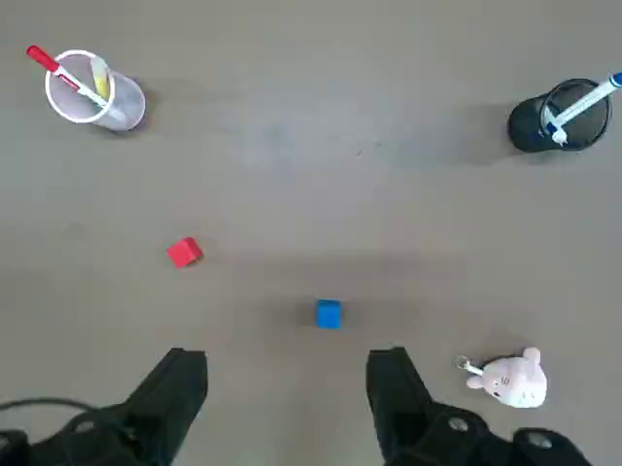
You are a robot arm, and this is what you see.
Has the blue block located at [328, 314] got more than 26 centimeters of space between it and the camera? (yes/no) Yes
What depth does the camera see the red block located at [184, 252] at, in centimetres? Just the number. 57.1
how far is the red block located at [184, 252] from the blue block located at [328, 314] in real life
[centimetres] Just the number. 24.0
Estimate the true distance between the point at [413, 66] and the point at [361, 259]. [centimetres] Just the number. 30.7
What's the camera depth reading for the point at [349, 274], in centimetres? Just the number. 60.9
